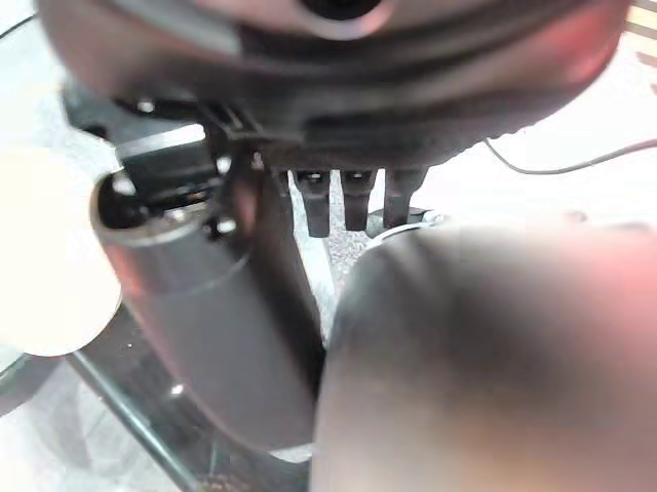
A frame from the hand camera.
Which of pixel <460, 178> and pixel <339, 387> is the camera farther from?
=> Pixel <460, 178>
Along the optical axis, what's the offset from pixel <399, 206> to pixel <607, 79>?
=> 12.4 inches
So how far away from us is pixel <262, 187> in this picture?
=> 2.5 inches
